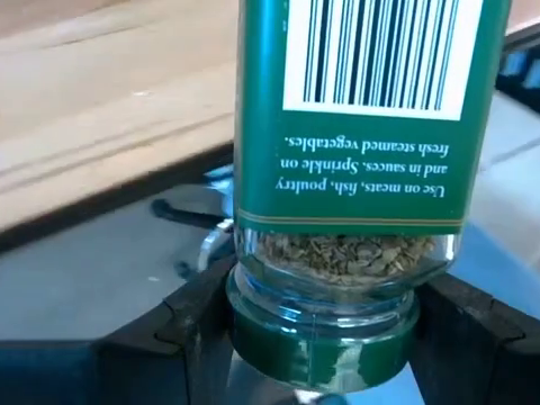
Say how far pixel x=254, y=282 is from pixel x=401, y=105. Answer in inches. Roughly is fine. 2 in
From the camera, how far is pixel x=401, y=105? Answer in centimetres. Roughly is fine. 6 cm
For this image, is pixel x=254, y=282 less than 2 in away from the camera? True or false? false
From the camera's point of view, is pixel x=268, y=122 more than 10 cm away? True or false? false
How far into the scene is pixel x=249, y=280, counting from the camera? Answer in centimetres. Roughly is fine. 8 cm
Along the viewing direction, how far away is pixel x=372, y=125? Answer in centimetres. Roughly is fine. 6 cm
